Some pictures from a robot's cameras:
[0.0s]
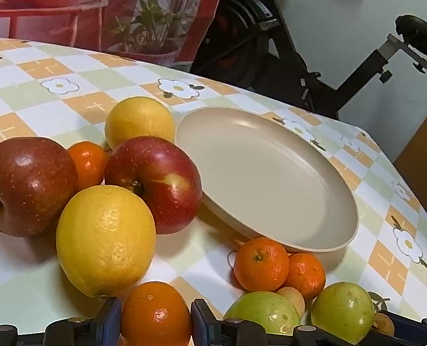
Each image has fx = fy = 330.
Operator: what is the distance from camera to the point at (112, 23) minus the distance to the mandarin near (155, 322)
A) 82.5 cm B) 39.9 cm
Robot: A) 82.5 cm
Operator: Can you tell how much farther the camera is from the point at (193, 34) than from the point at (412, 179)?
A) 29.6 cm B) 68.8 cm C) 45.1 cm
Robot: C) 45.1 cm
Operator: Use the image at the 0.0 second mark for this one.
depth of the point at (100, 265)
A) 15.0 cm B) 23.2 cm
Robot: A) 15.0 cm
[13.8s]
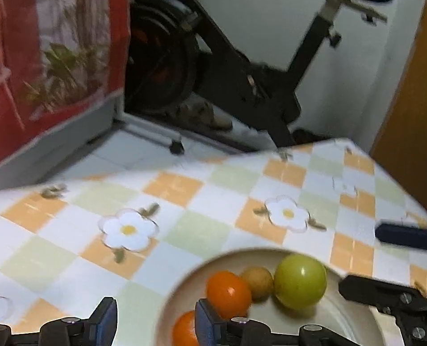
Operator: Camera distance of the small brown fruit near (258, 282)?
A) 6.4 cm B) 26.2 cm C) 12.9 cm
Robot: B) 26.2 cm
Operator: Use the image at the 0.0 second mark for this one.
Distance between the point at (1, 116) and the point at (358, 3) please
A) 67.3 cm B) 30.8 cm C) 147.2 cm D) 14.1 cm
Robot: C) 147.2 cm
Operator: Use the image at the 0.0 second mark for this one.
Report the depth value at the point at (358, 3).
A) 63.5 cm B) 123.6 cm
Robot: B) 123.6 cm
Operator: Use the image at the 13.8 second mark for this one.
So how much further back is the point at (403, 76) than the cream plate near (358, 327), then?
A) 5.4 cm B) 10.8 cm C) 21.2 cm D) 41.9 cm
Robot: D) 41.9 cm
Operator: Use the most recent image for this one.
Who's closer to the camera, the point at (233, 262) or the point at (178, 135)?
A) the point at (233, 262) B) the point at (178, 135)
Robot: A) the point at (233, 262)
